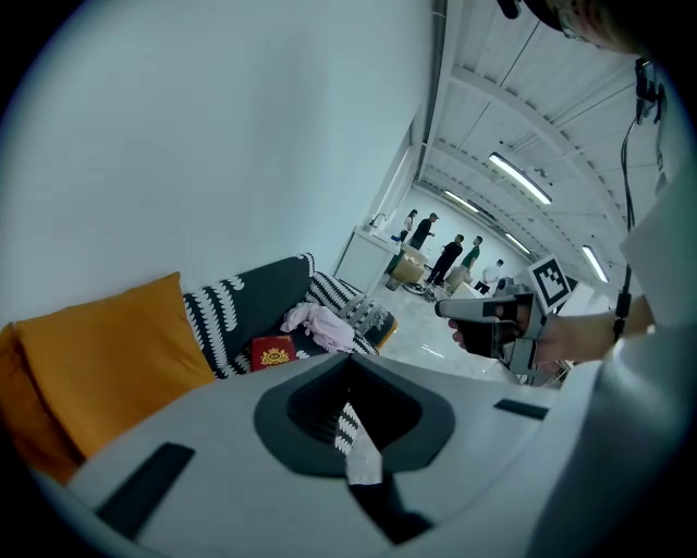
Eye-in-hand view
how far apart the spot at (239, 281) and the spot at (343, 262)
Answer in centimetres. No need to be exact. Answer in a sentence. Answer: The straight-line distance between the spot at (239, 281) and the spot at (343, 262) is 131 centimetres.
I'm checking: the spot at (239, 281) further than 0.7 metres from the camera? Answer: No
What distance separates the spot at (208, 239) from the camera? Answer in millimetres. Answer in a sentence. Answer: From the lens, the spot at (208, 239) is about 364 millimetres away.
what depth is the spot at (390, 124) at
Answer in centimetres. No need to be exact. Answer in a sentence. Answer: The estimated depth of the spot at (390, 124) from the camera is 97 centimetres.
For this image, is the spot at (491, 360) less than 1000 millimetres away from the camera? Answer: No
